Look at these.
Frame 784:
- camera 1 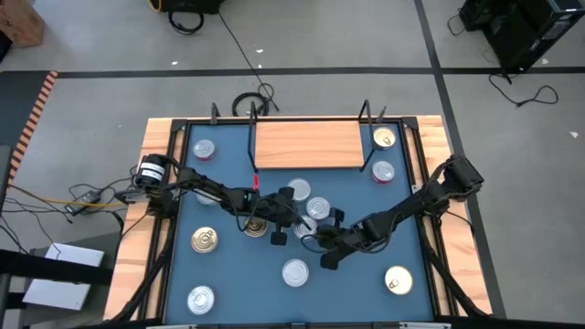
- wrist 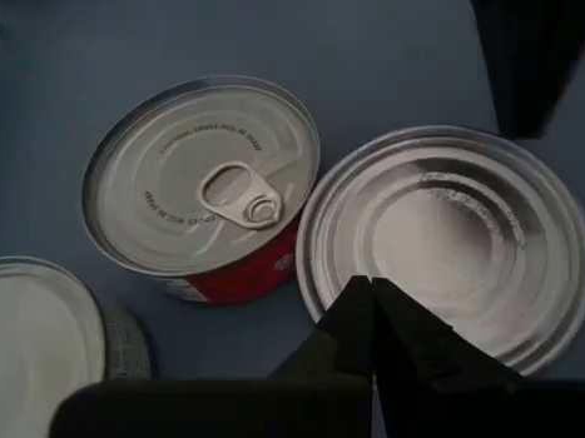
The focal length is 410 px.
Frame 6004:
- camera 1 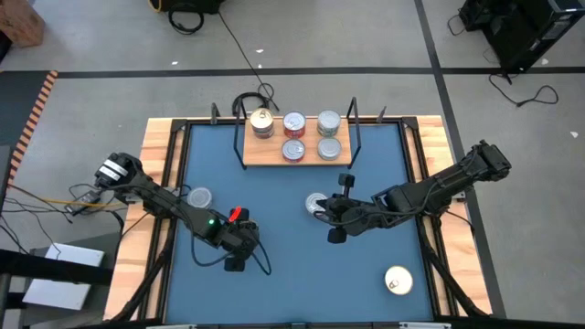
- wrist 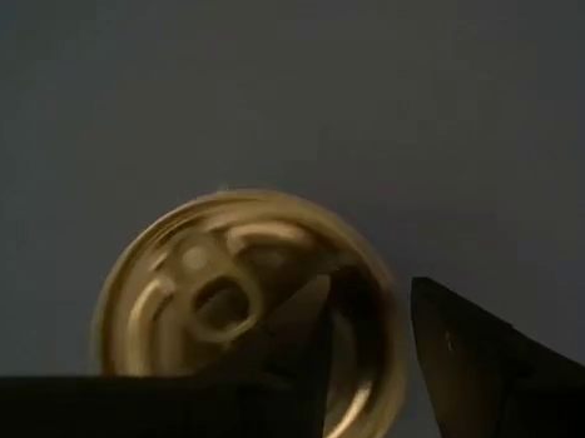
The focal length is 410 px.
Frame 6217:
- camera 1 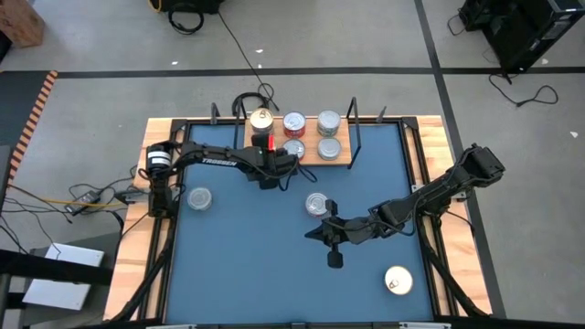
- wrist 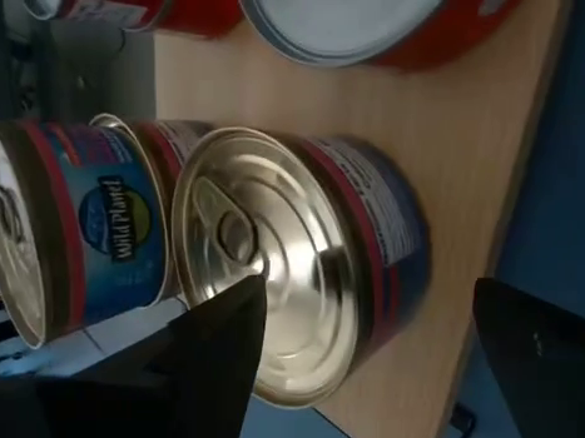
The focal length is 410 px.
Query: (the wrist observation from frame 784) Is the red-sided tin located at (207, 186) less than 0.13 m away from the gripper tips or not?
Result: yes
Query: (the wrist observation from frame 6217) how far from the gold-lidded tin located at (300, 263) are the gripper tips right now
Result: 0.023 m
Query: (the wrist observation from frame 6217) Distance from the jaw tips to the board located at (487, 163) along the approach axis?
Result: 0.017 m
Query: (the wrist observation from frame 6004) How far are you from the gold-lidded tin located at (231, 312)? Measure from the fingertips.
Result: 0.041 m
